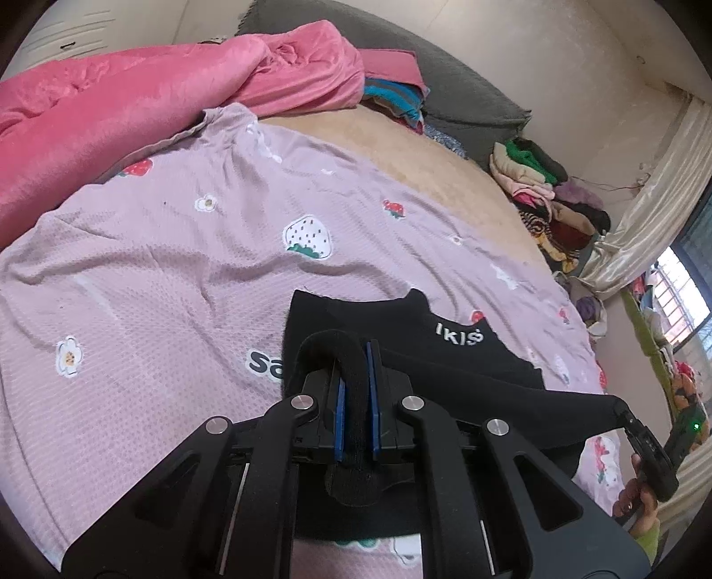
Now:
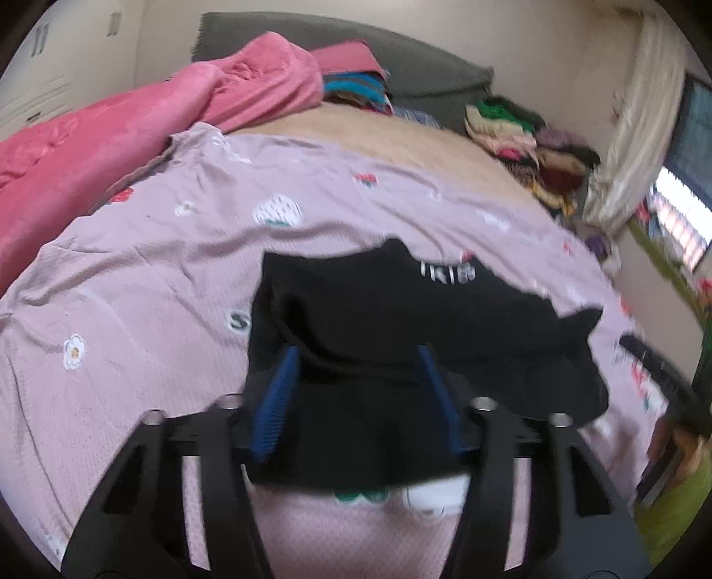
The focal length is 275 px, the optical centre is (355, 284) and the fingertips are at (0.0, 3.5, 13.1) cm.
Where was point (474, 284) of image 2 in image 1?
[479, 346]
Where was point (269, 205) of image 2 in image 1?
[300, 227]
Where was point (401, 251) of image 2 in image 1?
[422, 305]
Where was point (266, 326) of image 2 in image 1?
[287, 374]
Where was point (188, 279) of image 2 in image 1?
[206, 303]
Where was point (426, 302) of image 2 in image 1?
[437, 365]
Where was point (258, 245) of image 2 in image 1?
[285, 275]
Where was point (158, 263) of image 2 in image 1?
[172, 272]
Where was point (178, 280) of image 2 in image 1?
[195, 302]
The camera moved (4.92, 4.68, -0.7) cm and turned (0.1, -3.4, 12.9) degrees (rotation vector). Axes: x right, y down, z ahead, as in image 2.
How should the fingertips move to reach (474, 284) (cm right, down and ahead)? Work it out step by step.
Same point in image 1: (479, 346)
Lens distortion: too large to triangulate
Estimated depth ≈ 33.2 cm
Right of the camera ≈ 15.4 cm
Down from the camera ≈ 0.1 cm
Offset = (right, down, depth) - fingertips = (15.4, 0.1, 33.2) - (0.0, 3.5, 13.1) = (15.4, -3.4, 20.1) cm
Between the fingers? no
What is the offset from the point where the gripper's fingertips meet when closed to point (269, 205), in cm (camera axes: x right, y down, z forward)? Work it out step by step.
Same point in image 1: (300, 227)
Lens distortion: too large to triangulate
Estimated depth ≈ 33.1 cm
Right of the camera ≈ -11.1 cm
Down from the camera ≈ -10.1 cm
Offset = (right, down, depth) - fingertips = (-11.1, -10.1, 33.1) - (0.0, 3.5, 13.1) = (-11.1, -13.6, 20.0) cm
Between the fingers? no
